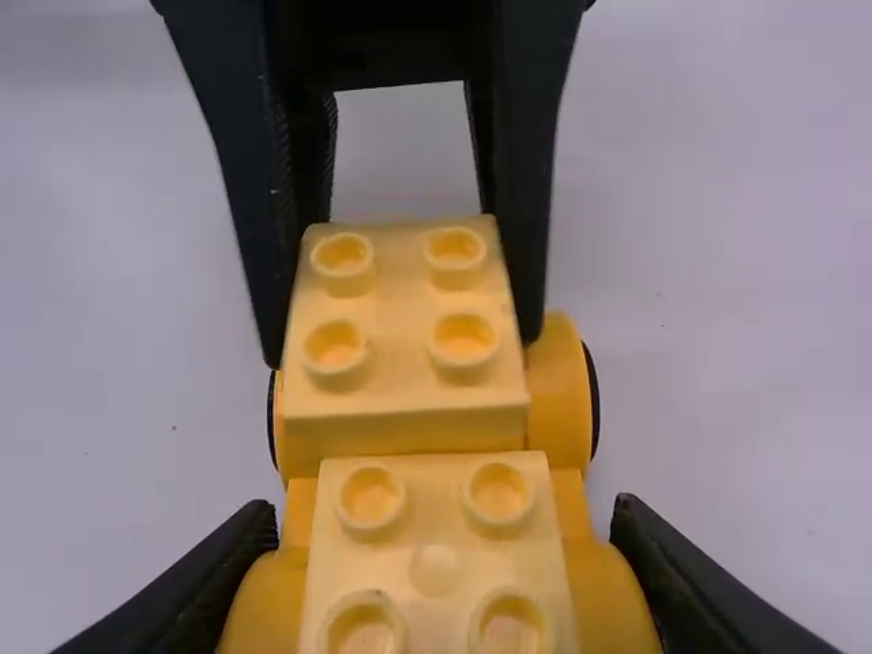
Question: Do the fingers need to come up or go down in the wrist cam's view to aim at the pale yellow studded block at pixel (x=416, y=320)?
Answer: I'd say up.

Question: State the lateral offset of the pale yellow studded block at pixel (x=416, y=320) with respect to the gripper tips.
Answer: 0.4 cm to the left or so.

